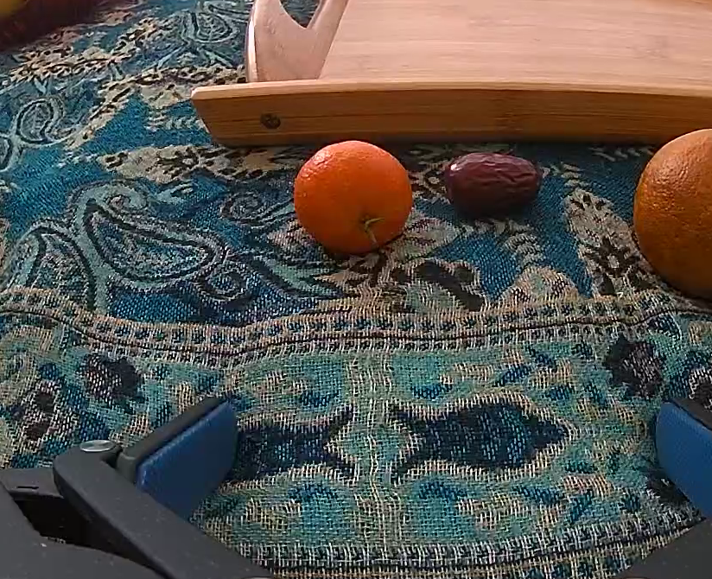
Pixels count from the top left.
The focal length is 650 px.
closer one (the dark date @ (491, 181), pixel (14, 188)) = dark date @ (491, 181)
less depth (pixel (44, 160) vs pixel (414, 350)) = pixel (414, 350)
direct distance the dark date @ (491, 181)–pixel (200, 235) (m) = 0.098
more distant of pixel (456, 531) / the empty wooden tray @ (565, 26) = empty wooden tray @ (565, 26)
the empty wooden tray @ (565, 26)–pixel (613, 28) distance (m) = 0.029
